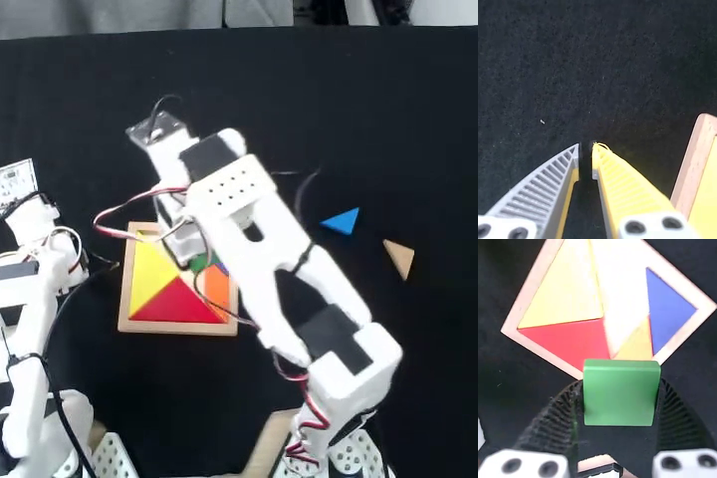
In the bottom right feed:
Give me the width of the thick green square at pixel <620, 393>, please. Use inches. My estimate is 1.5 in.
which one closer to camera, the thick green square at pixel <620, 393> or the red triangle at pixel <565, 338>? The thick green square is in front.
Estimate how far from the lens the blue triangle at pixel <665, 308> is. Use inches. The depth is 6.7 in.
